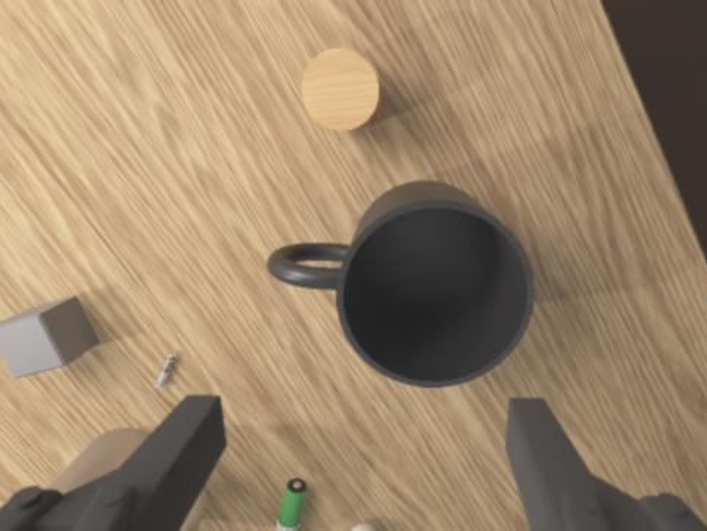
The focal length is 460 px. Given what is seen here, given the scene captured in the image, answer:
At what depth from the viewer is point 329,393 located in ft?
0.965

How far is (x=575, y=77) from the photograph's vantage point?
0.755 feet

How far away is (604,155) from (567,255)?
0.059 metres

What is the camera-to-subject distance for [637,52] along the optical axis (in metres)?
0.832

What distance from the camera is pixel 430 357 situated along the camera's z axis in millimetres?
220

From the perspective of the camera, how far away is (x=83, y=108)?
0.259m

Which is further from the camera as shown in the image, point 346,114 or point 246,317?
point 246,317

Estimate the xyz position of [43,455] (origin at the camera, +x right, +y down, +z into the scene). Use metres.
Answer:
(-0.201, 0.124, 0.325)

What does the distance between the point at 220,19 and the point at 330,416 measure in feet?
0.769

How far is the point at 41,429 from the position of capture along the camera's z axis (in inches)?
12.56

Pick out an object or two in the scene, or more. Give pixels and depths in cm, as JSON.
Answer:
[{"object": "cylinder", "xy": [342, 90], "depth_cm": 20.3}, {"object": "bolt", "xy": [165, 372], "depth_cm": 29.4}, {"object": "mug", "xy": [423, 285], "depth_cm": 26.5}, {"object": "battery", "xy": [292, 505], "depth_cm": 30.2}, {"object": "block", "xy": [43, 337], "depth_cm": 26.3}]

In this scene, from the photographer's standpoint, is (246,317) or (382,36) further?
(246,317)

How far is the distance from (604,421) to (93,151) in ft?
1.127

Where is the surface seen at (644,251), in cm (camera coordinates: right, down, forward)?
(16.9, -0.8, 25.1)

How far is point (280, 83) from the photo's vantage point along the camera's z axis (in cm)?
24.6

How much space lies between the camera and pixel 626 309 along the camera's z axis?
26.1 cm

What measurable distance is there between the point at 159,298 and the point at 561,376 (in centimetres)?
25.0
